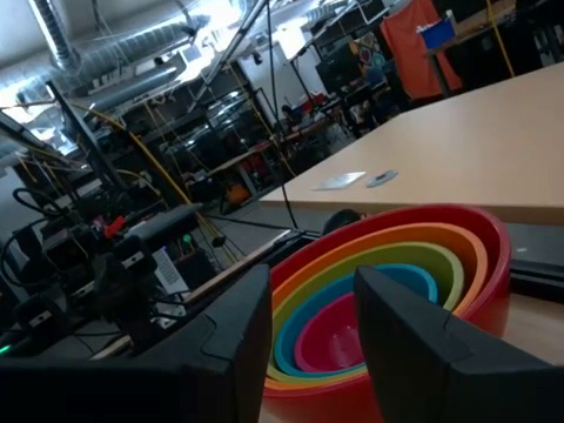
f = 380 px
Let me check the distance from the spot at pixel (283,272) to the spot at pixel (458,280).
[1] 20.4 cm
[2] 41.7 cm
1
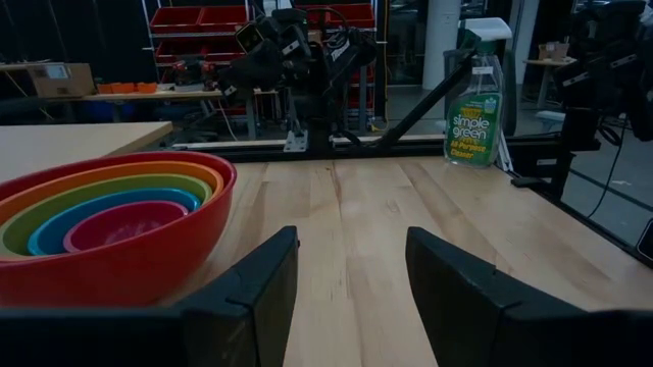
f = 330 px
Let me check the distance from the spot at pixel (171,276) to the spot at pixel (288,244).
[1] 8.7 cm
[2] 26.2 cm
[3] 18.1 cm
[4] 12.5 cm
2
